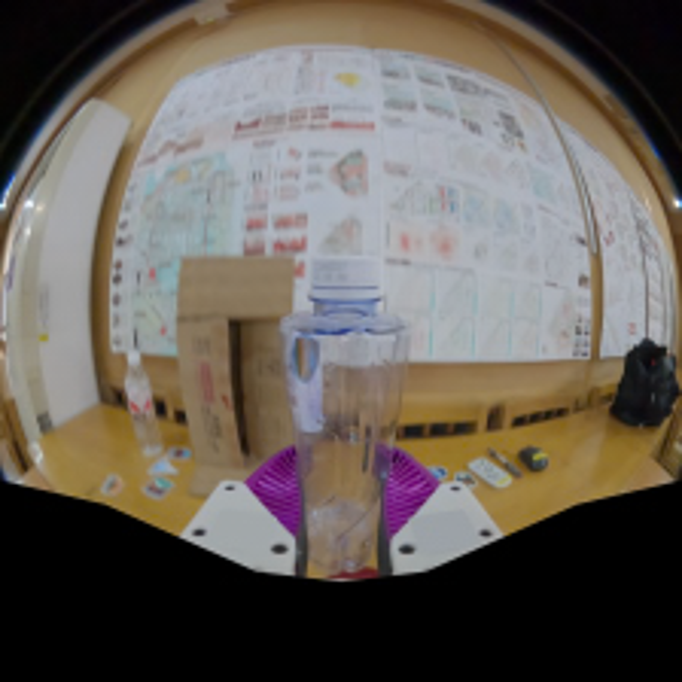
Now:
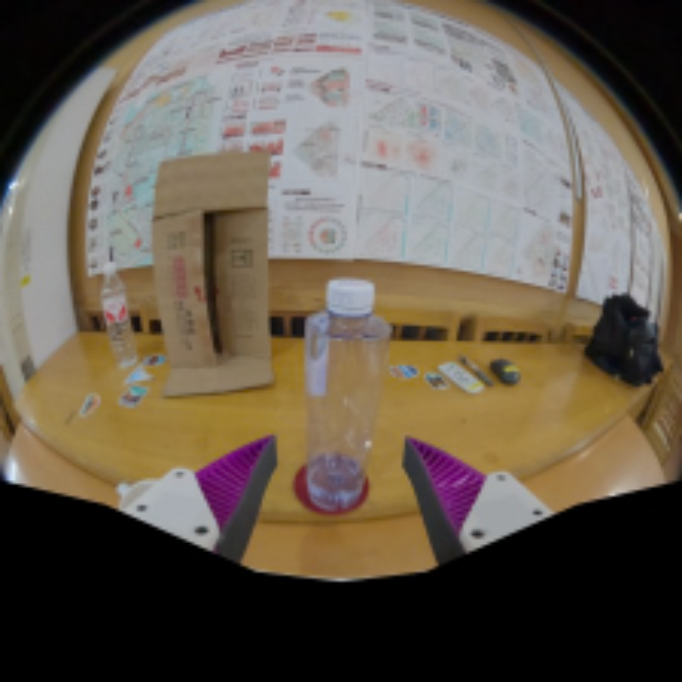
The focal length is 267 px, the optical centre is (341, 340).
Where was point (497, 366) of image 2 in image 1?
[526, 455]
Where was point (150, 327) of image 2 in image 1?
[175, 416]
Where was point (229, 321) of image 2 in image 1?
[257, 426]
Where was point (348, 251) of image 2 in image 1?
[376, 353]
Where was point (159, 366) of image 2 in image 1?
[185, 461]
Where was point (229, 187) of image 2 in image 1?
[254, 294]
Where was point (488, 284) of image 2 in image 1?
[515, 370]
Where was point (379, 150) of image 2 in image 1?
[402, 244]
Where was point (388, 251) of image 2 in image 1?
[415, 351]
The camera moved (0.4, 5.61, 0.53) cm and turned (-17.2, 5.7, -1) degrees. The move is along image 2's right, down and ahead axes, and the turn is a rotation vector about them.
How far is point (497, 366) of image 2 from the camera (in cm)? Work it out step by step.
In image 1: (526, 455)
Lens distortion: too large to triangulate
Depth by eye ≈ 53.6 cm
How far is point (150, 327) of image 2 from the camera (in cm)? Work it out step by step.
In image 1: (175, 416)
Lens distortion: too large to triangulate
Depth by eye ≈ 60.7 cm
